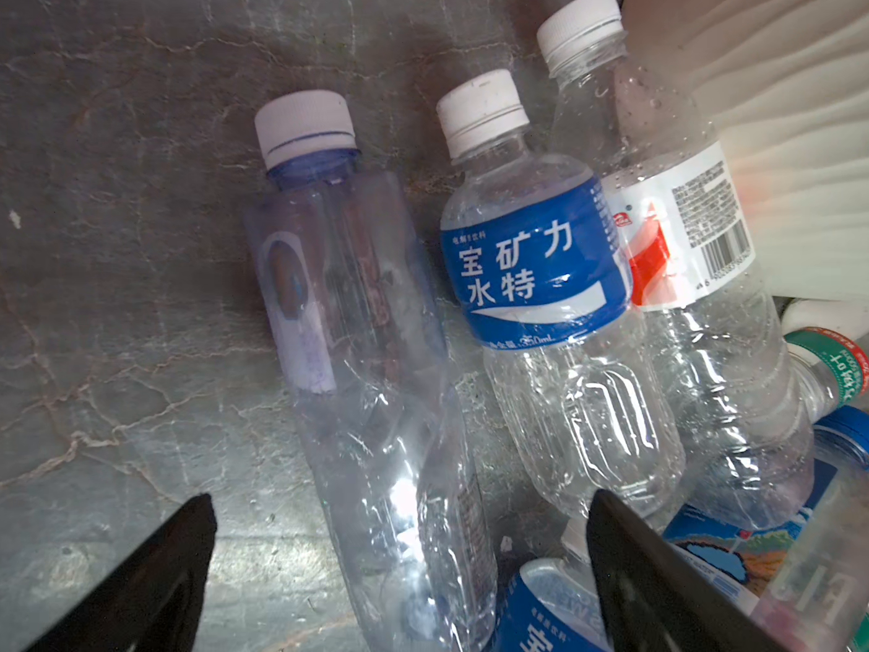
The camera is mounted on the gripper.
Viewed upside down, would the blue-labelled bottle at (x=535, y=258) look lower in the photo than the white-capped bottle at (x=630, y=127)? no
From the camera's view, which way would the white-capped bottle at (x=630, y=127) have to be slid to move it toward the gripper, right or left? left
